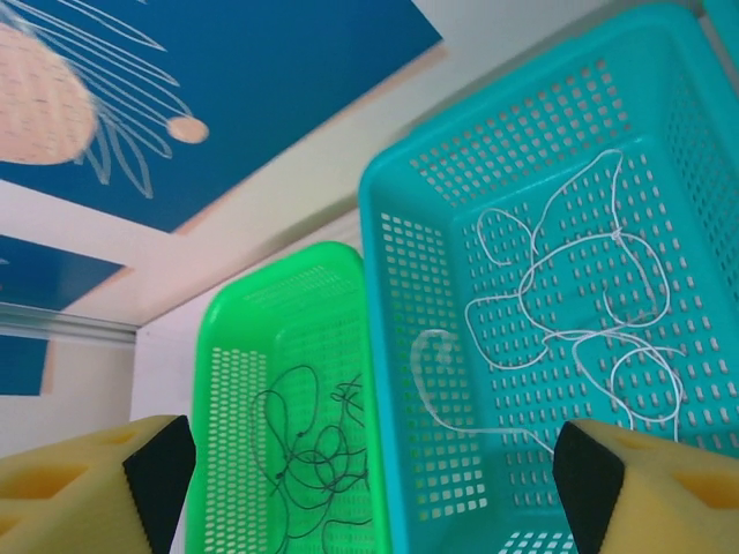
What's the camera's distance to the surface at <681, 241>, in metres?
0.327 m.
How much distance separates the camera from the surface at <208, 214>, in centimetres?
55.5 cm.
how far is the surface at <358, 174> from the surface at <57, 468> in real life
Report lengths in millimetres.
467 mm.
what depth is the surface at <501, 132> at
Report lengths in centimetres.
37.0 cm.
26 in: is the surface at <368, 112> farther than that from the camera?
No.
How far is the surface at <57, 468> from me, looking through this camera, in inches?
2.8 in.
